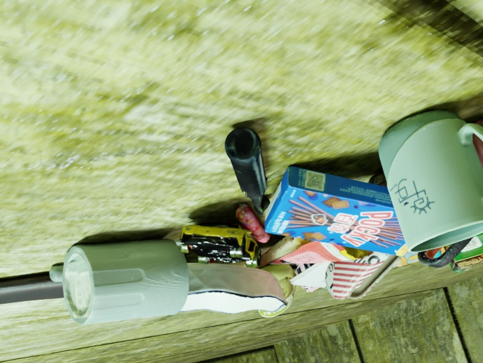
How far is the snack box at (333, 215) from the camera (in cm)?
60.6
